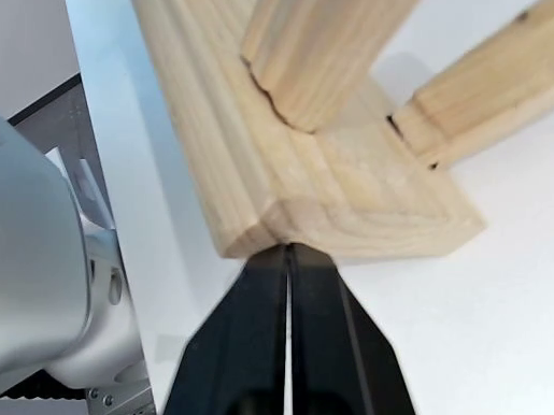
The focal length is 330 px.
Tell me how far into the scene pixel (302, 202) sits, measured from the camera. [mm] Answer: Around 86 mm
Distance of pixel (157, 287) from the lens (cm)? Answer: Around 21.8 cm
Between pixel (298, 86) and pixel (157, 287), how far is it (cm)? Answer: Around 17.5 cm
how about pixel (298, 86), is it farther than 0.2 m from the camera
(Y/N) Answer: N
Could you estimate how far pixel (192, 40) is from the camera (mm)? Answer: Around 120 mm
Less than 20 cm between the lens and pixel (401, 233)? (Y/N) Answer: Y
